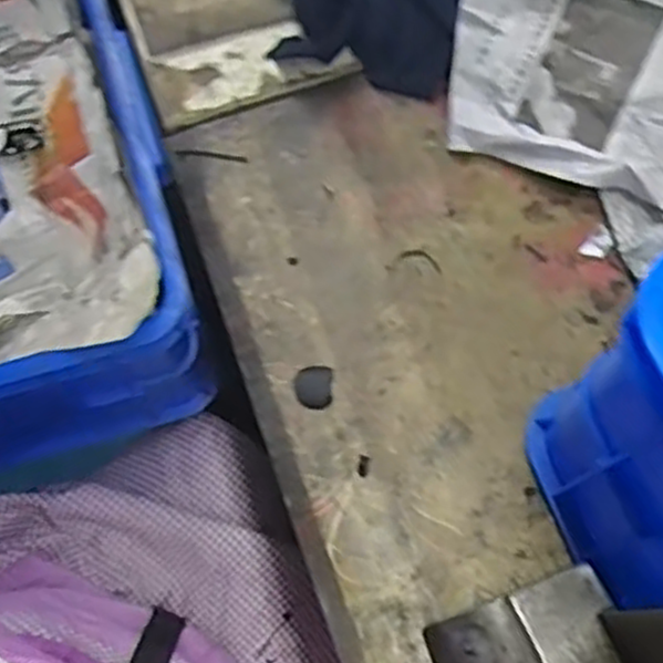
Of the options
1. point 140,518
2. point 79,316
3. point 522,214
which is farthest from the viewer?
point 140,518

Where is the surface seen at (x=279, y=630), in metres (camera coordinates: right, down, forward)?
(-0.039, 0.226, 0.629)

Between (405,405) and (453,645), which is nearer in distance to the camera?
(453,645)

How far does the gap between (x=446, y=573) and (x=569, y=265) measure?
206mm

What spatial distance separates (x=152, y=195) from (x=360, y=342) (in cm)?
16.3

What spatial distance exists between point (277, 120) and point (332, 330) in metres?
0.151

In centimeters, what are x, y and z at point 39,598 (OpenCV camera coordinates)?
(-19.4, 17.7, 54.8)

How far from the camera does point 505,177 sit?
0.556m

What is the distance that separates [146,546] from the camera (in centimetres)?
62.1

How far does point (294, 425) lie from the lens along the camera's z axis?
49.4 cm

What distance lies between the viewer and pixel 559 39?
534 mm

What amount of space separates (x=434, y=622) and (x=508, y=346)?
16.9cm

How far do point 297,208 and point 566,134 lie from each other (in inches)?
6.83

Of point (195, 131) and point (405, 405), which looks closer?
point (405, 405)

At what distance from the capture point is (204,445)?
0.669 metres

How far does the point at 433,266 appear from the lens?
53.2cm

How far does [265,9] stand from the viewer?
1.917ft

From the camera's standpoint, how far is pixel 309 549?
0.472 meters

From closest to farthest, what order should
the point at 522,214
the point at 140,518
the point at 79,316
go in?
the point at 79,316, the point at 522,214, the point at 140,518

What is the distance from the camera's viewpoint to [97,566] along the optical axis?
61.9 cm

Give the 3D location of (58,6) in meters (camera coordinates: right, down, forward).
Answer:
(-0.199, -0.235, 0.629)

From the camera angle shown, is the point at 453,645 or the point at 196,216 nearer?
the point at 453,645

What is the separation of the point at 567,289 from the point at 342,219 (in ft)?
0.479
